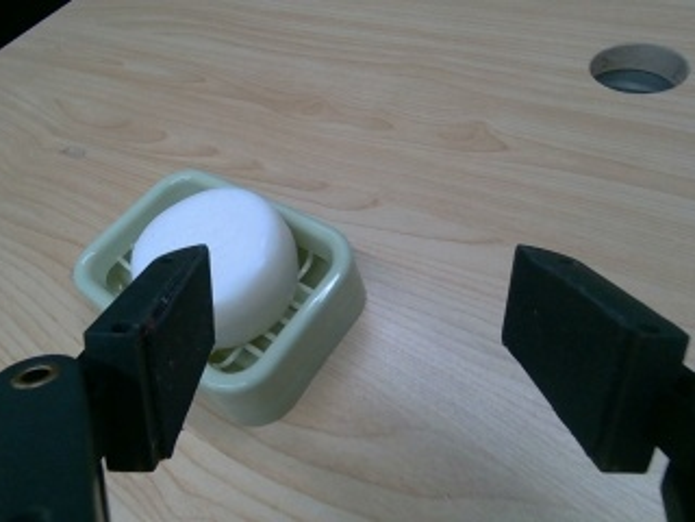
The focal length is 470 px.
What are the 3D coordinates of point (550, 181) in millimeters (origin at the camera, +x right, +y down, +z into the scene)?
(102, -40, 244)

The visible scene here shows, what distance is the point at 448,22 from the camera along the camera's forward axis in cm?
34.6

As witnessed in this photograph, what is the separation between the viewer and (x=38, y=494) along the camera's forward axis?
0.152ft

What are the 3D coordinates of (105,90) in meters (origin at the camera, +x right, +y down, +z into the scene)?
(-0.197, -0.139, 0.372)

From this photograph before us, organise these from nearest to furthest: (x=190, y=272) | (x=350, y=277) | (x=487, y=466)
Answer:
(x=190, y=272)
(x=487, y=466)
(x=350, y=277)

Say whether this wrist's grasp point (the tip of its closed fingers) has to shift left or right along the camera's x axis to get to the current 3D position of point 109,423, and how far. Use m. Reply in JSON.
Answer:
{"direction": "left", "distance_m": 0.038}

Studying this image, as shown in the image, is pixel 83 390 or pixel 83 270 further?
pixel 83 270

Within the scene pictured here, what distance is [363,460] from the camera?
0.178 meters

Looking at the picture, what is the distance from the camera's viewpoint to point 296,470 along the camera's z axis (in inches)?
7.03

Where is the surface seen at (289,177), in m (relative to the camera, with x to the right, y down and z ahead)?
(-0.034, -0.049, 0.276)

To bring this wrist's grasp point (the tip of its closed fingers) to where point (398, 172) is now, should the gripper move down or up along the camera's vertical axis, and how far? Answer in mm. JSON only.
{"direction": "up", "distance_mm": 55}

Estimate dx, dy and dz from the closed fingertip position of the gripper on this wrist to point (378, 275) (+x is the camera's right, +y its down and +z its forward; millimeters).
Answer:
(12, 0, 113)

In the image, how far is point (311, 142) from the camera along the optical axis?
291mm

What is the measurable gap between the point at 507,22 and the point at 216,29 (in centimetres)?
23.6

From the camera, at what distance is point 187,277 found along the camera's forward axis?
86 mm

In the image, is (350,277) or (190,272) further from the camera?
(350,277)

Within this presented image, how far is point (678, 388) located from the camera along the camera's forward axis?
7.2cm

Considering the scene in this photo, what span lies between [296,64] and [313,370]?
9.58 inches

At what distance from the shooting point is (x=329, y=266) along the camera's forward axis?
0.205m

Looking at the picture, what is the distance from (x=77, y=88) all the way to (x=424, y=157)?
0.305 meters

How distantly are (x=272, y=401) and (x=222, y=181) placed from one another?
0.114m

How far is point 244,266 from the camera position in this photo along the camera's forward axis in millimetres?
175

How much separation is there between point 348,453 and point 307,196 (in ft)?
0.459

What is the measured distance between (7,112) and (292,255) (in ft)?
1.141

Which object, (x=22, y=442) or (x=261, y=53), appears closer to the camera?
(x=22, y=442)

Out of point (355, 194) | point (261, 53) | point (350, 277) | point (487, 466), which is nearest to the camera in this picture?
point (487, 466)

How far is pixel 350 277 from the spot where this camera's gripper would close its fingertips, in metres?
0.083
